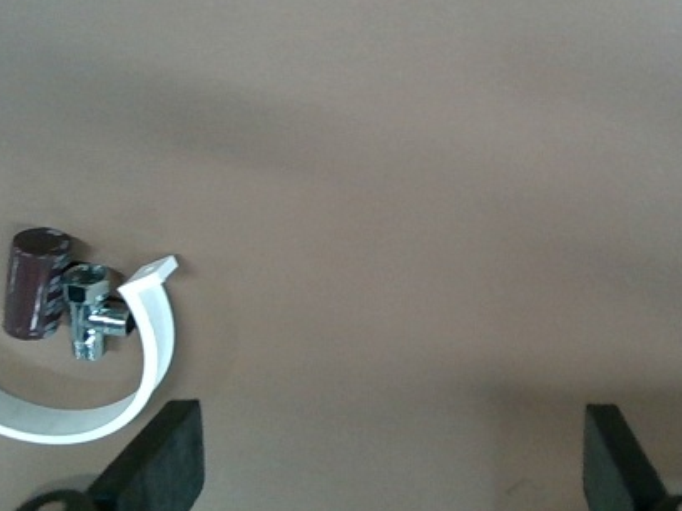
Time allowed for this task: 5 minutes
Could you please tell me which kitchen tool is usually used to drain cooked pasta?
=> A colander
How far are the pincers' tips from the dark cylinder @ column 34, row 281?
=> Roughly 29.2 cm
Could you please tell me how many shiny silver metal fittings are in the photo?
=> There is one shiny silver metal fitting.
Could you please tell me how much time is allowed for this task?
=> The time allowed for this task is 5 minutes.
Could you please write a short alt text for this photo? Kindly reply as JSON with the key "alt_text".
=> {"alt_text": "A dark reddish-brown cylinder, a shiny metal fitting and a curved white piece on a plain beige surface, with black gripper fingers at the bottom edge."}
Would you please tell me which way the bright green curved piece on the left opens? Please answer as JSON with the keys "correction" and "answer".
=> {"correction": "The curved piece on the left is white, not bright green.", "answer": "It opens towards the upper left."}
